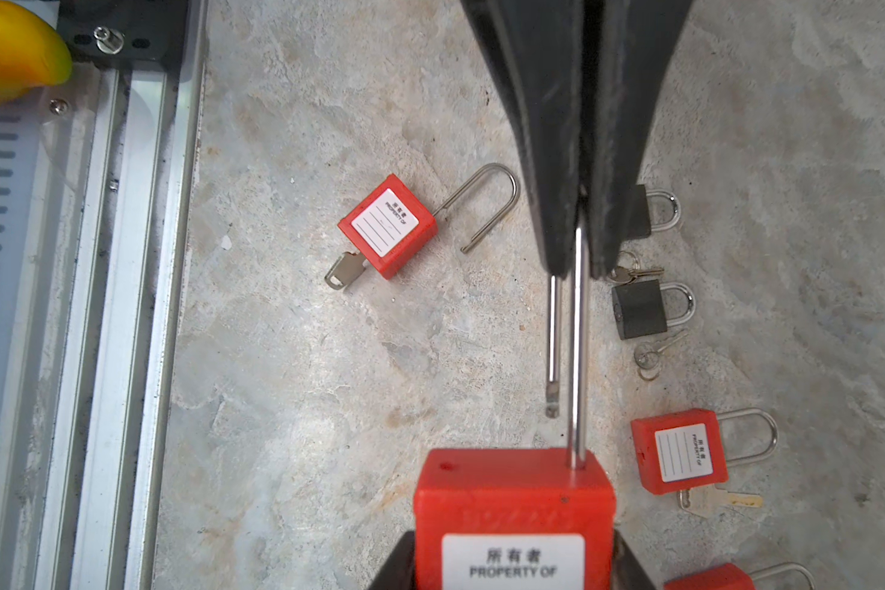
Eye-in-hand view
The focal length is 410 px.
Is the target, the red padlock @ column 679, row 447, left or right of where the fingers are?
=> right
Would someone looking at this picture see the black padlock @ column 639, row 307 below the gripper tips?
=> no
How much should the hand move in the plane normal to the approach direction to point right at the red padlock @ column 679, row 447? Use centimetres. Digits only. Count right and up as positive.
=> [10.6, -8.0]
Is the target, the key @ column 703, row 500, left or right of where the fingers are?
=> right
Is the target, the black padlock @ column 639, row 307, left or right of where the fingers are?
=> right
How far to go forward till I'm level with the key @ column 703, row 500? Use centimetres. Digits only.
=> 11.6
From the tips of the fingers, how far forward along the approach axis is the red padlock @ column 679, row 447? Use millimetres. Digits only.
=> 117
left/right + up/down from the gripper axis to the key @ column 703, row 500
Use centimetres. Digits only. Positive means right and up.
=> [12.8, -11.8]
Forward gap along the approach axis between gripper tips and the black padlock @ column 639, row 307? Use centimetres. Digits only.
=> 16.6
